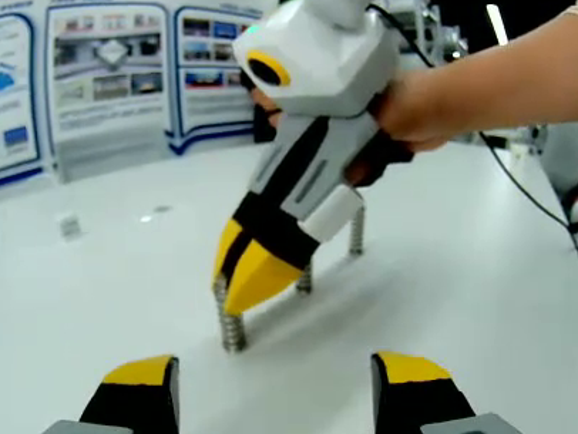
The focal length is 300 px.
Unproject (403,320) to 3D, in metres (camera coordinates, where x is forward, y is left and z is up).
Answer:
(0.212, -0.089, -0.080)

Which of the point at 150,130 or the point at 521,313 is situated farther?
the point at 150,130

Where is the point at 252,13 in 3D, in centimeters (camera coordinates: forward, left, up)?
(238.5, 31.5, 193.3)

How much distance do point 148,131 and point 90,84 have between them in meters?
1.18

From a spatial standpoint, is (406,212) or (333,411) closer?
(333,411)

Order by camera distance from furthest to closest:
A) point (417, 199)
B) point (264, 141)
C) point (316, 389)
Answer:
point (264, 141) > point (417, 199) > point (316, 389)

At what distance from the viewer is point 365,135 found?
5.64 inches

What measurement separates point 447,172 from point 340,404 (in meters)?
0.73

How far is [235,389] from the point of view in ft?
0.52

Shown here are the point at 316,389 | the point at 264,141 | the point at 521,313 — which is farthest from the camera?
the point at 264,141

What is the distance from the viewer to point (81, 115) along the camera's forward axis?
5.291 ft

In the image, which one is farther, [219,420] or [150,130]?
[150,130]

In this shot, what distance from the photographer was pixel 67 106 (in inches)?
59.70

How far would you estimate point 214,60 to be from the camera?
2257mm

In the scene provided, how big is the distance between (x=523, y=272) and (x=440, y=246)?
4.28 inches

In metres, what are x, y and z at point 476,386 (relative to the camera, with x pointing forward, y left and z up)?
(0.141, -0.119, -0.105)

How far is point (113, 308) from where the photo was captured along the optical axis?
8.91 inches

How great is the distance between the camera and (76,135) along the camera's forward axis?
1618 millimetres

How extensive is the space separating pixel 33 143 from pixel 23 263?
179.2cm

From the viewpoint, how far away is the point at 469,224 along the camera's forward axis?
1.277 ft

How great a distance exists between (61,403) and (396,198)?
52.9 centimetres

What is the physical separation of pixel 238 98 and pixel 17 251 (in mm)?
2490

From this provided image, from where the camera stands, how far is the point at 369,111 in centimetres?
15.4
